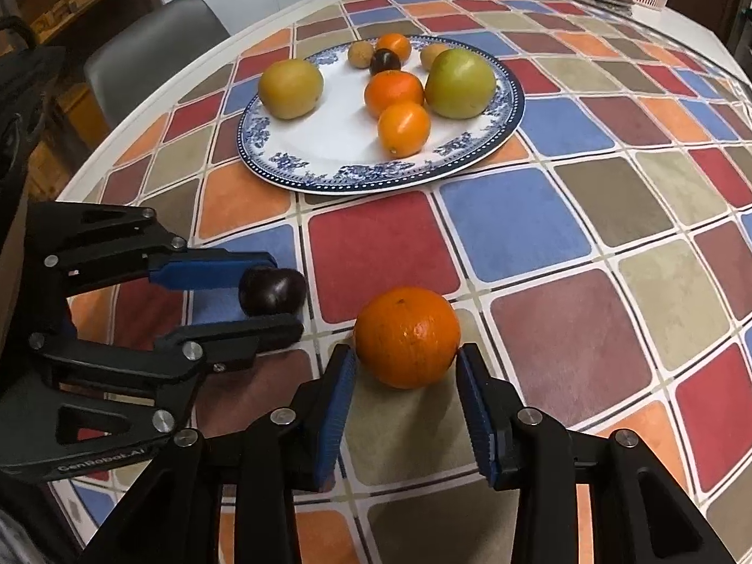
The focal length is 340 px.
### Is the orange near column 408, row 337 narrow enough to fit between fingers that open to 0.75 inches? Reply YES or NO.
NO

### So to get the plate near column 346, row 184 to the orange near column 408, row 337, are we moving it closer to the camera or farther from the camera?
closer

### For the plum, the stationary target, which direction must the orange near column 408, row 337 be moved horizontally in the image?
left

